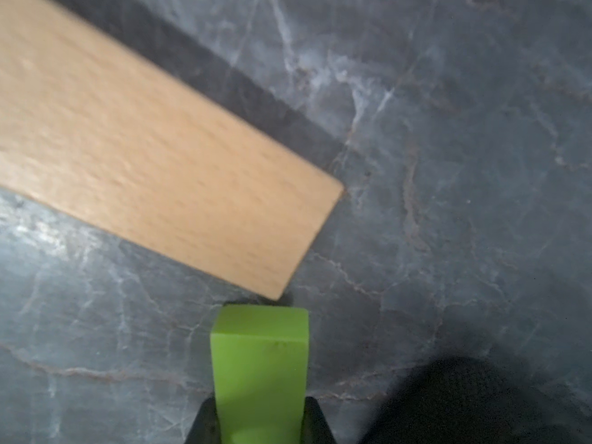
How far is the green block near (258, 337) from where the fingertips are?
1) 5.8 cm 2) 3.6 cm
2
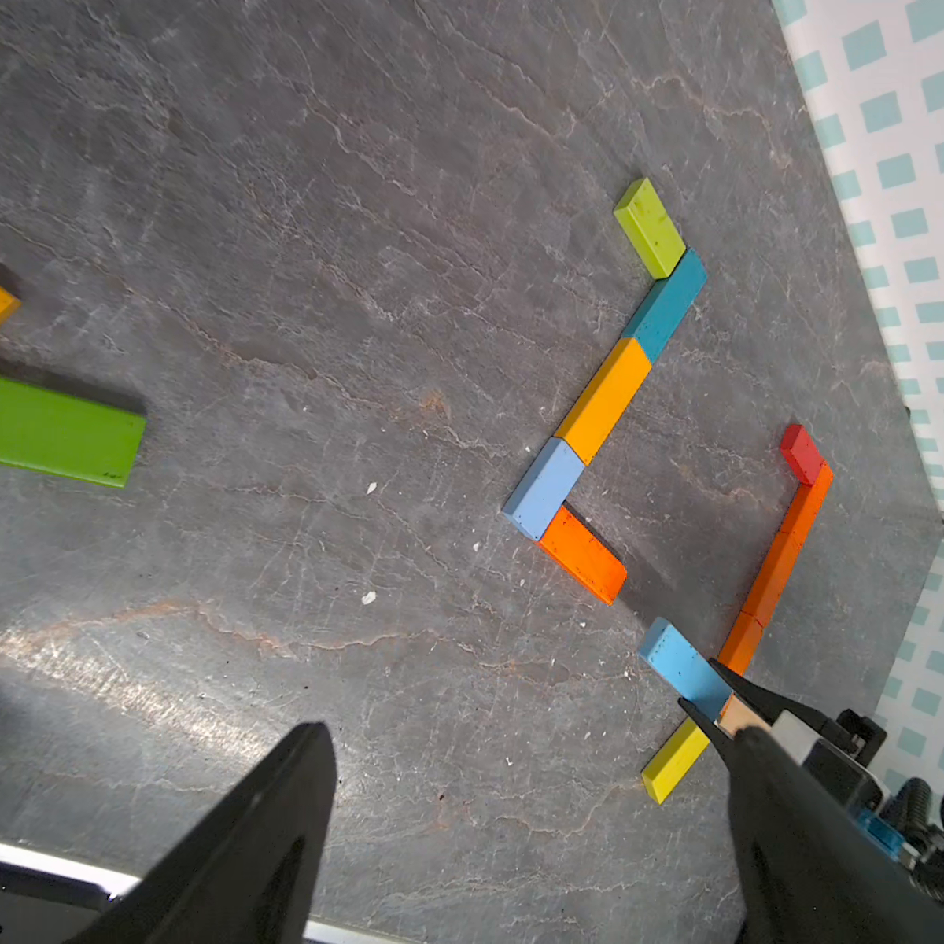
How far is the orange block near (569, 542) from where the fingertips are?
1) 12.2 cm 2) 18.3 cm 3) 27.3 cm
3
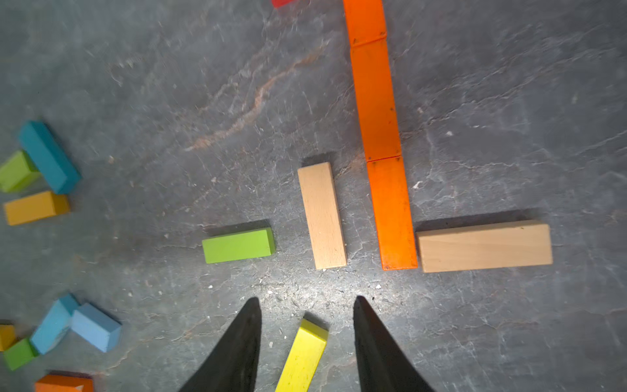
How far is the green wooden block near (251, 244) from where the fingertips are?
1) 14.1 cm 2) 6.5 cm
1
